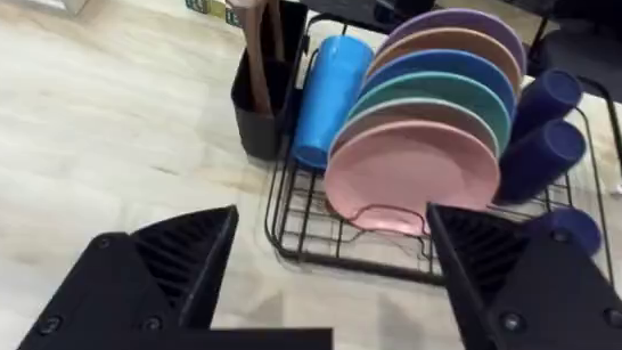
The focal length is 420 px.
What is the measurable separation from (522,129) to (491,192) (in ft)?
0.411

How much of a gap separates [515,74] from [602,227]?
0.893 feet

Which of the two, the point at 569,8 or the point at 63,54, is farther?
the point at 569,8

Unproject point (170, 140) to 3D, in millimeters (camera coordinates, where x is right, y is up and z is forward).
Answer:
(-169, 41, 508)

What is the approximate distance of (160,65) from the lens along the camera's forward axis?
0.553m

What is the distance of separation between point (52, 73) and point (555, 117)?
60.5 centimetres

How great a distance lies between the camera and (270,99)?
483 millimetres

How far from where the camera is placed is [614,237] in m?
0.534

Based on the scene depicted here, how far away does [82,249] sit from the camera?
0.441 meters

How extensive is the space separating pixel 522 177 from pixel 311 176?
246 mm

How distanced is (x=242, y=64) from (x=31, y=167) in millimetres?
266

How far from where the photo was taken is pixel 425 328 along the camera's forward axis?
0.453 metres

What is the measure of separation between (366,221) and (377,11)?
1.571m

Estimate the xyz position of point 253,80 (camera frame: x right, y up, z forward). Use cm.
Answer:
(-5.8, 9.7, 42.7)

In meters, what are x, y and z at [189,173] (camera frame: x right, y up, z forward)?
(-0.142, 0.001, 0.494)

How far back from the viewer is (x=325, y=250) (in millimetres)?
476

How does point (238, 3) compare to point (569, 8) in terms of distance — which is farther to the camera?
point (569, 8)

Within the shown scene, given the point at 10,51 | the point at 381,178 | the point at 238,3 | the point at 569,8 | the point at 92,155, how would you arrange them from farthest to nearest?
the point at 569,8, the point at 10,51, the point at 92,155, the point at 381,178, the point at 238,3

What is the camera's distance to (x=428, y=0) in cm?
165.9

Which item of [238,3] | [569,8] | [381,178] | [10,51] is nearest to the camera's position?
[238,3]

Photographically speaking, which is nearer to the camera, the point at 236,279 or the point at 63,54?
the point at 236,279

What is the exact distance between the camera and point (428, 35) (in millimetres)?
419

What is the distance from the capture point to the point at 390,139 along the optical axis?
1.321 feet
